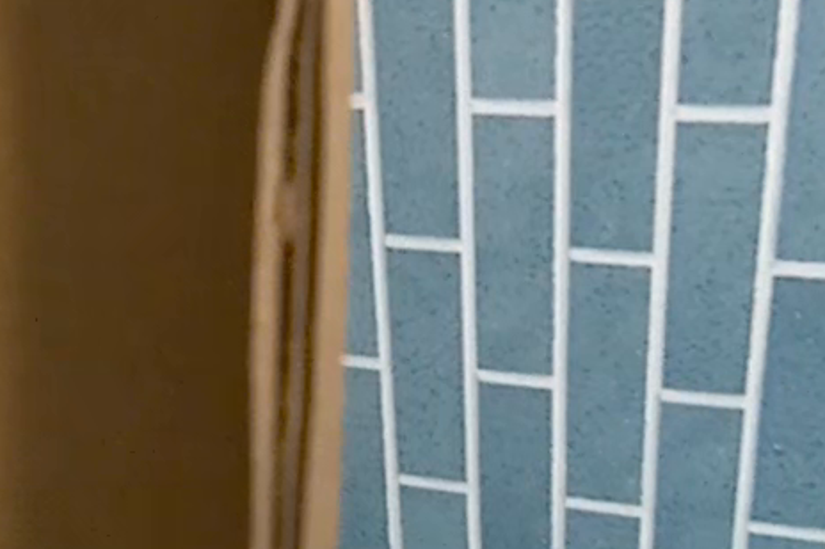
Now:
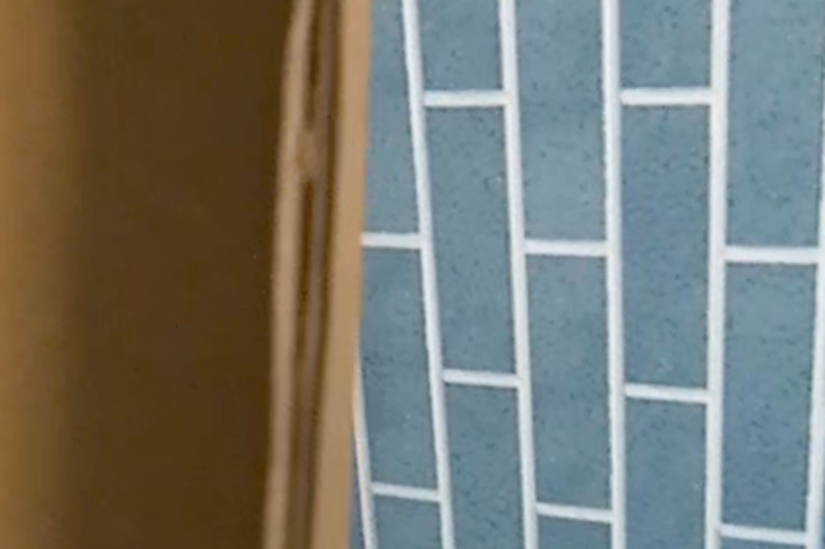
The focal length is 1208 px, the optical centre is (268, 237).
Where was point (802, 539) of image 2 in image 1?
[741, 403]
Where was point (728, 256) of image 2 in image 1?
[678, 115]
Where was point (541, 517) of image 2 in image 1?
[482, 385]
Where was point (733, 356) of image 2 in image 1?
[680, 219]
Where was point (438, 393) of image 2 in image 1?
[380, 259]
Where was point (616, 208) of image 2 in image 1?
[566, 65]
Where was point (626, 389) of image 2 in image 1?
[571, 254]
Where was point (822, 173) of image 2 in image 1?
[778, 27]
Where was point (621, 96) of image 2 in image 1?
out of view
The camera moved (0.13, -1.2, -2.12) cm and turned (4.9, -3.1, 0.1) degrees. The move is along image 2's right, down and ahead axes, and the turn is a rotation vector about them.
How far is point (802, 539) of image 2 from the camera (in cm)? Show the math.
Same point in image 1: (741, 403)
Lens distortion: small, but non-square pixels can throw off triangulation
Depth by eye ≈ 53.3 cm
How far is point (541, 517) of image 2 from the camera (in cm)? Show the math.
Same point in image 1: (482, 385)
Lens distortion: small, but non-square pixels can throw off triangulation
Depth by eye ≈ 57.8 cm
